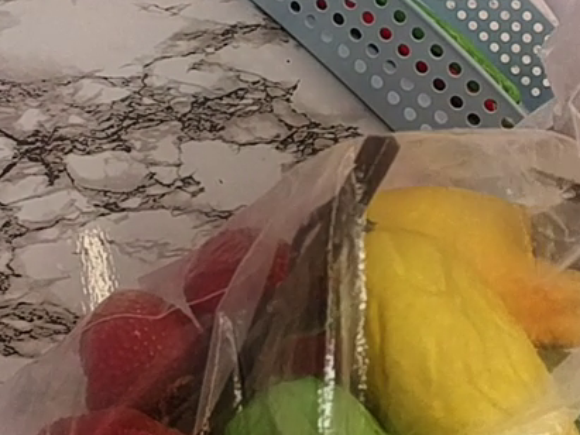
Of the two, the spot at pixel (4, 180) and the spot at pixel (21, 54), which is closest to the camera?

the spot at pixel (4, 180)

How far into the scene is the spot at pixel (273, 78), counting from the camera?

29.1 centimeters

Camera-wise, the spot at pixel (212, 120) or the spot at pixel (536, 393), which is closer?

the spot at pixel (536, 393)

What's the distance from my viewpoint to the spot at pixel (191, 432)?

9.6 centimeters

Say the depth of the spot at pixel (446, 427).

10.1 centimeters

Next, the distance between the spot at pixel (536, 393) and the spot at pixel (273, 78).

24.1 centimeters

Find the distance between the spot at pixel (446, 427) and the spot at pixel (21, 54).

25.8 centimeters

